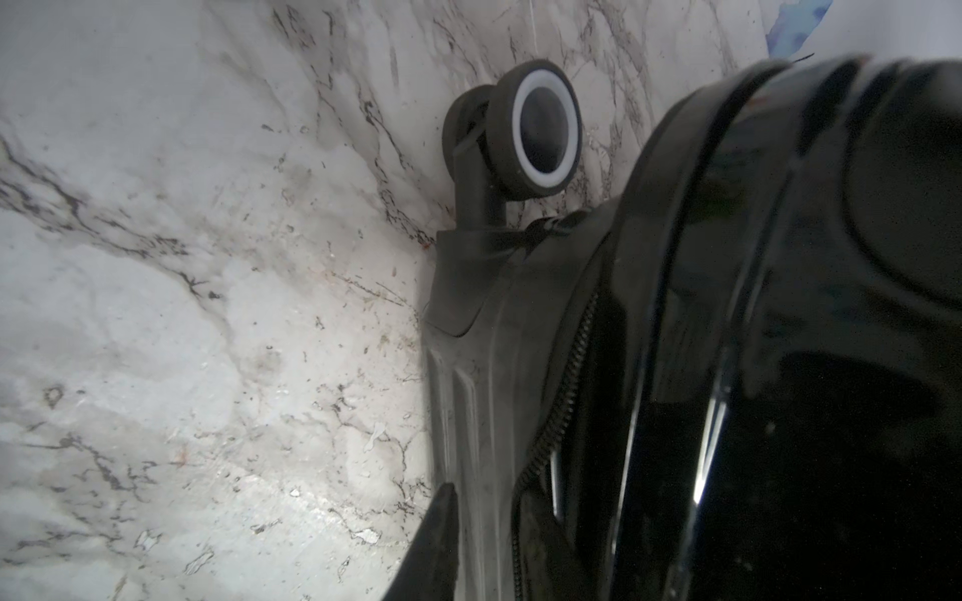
- the white-rimmed wheel at 532,117 distance from fingertips (inches): 5.2
